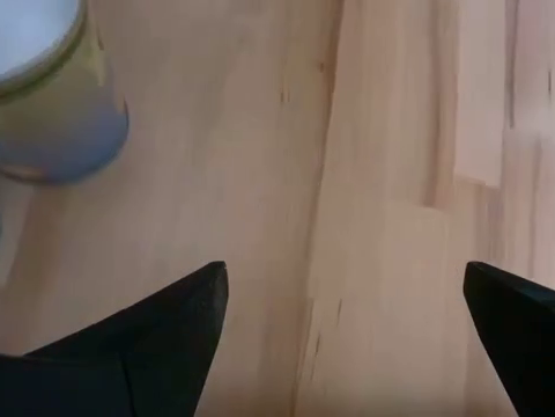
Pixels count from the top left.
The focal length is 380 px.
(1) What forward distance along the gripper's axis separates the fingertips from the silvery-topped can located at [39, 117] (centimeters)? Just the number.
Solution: 2.6
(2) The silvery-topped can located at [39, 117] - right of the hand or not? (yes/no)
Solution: no
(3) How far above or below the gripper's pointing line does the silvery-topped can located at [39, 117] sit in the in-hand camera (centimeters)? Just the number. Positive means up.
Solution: 4.2
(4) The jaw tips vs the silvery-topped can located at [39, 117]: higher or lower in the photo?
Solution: lower
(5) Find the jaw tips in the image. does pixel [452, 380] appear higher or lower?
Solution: lower
